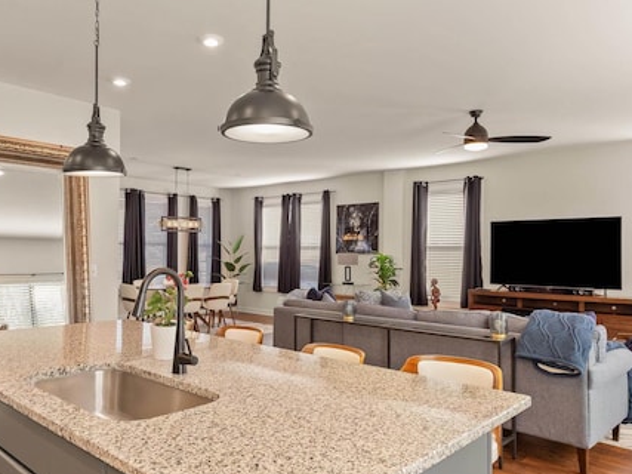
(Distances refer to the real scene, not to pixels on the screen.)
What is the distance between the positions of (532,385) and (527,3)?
2.28 m

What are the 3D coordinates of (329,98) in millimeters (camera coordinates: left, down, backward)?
(-103, -1226, -4683)

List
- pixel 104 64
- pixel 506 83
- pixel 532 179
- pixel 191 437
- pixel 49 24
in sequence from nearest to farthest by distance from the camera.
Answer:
pixel 191 437, pixel 49 24, pixel 104 64, pixel 506 83, pixel 532 179

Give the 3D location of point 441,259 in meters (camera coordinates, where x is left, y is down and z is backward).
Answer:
(-1.94, 0.37, -8.23)

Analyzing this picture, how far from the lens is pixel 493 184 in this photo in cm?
778

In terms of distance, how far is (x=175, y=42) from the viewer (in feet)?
11.0

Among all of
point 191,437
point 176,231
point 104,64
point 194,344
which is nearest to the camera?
point 191,437

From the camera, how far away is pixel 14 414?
1415 mm

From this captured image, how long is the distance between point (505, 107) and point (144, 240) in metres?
6.48

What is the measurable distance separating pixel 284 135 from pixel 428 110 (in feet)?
11.5

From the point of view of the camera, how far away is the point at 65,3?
9.18ft

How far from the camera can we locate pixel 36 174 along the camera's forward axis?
4.12m

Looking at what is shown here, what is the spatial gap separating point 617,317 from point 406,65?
4.30 meters

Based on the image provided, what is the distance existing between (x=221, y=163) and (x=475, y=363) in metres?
6.29

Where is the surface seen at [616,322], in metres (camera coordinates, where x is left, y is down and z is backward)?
(-3.48, 1.01, -6.31)

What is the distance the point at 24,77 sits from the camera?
3840mm

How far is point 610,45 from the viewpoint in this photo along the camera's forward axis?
368cm

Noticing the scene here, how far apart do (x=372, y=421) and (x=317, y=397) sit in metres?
0.25

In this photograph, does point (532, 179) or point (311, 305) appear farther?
point (532, 179)

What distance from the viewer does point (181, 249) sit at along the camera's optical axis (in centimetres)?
997

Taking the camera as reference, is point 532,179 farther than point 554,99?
Yes

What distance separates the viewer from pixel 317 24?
320cm

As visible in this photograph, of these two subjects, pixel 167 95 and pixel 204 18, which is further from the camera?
pixel 167 95
